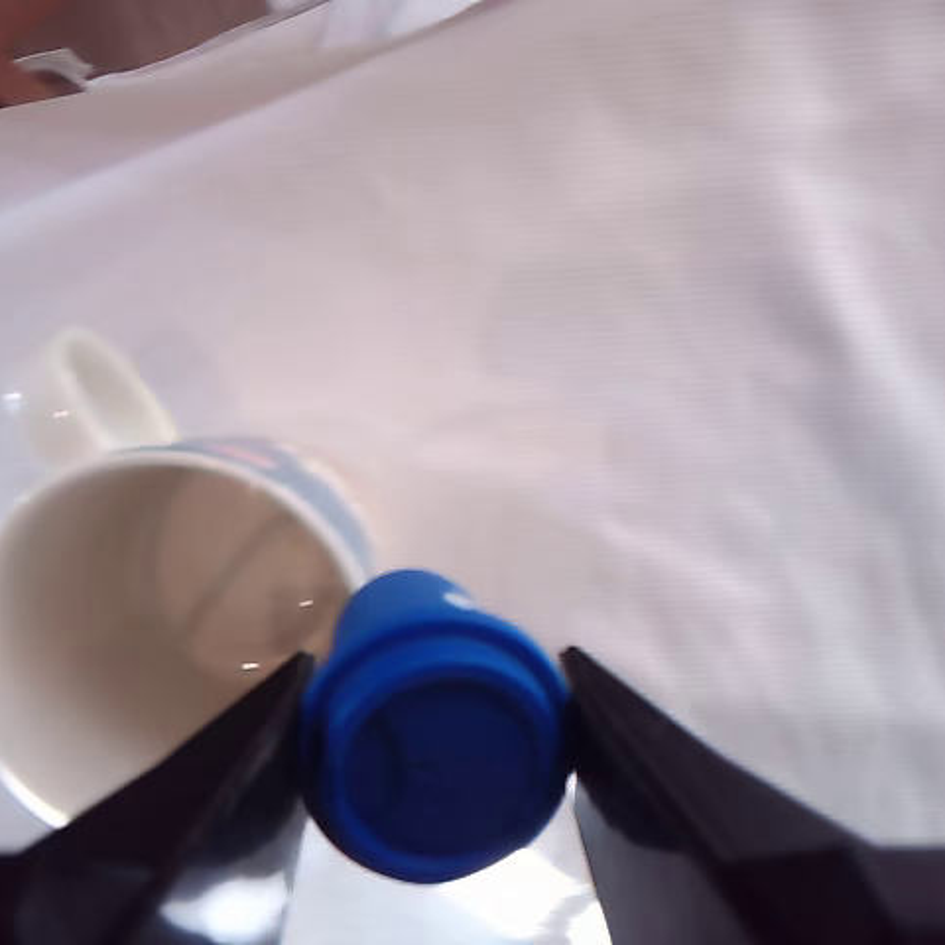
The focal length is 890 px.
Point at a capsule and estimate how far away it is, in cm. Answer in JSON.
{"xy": [434, 747], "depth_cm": 10.4}
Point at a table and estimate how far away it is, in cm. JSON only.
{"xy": [648, 315], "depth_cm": 24.0}
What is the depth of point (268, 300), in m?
0.241
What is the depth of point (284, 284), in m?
0.240
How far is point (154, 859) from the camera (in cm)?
7.8
